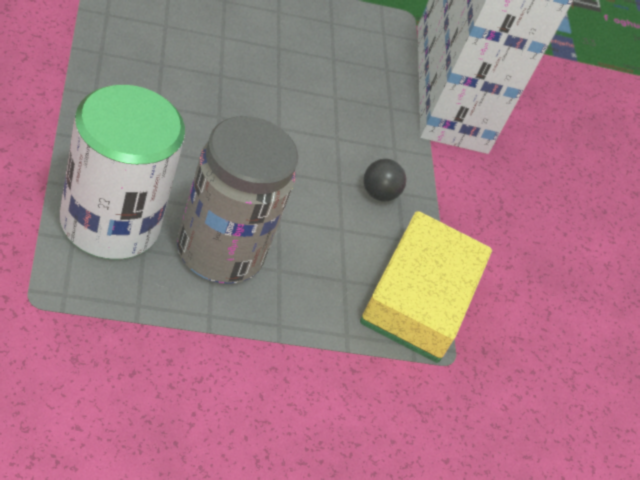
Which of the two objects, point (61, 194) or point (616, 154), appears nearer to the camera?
point (61, 194)

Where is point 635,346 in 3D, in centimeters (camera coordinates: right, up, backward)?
(25.3, -8.5, -91.6)

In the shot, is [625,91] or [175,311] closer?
[175,311]

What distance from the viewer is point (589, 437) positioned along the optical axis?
2.770 feet

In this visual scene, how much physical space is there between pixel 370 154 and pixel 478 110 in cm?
10.0

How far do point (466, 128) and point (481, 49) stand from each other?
0.088 meters

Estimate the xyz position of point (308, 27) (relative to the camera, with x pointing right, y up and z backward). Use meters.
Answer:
(-0.011, 0.197, -1.061)

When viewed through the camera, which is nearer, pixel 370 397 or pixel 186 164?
pixel 370 397

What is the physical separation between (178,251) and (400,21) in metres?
0.389

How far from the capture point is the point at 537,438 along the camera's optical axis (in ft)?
2.726

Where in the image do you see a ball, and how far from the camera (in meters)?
(384, 180), 0.915 meters

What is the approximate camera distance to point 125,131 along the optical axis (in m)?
0.759

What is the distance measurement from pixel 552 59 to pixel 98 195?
0.546m

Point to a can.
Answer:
(120, 170)

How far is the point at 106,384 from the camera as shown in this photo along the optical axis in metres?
0.762

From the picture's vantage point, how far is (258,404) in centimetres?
78.4

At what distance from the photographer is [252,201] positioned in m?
0.769

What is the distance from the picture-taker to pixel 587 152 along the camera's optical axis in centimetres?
105.7

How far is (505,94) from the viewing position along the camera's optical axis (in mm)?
962
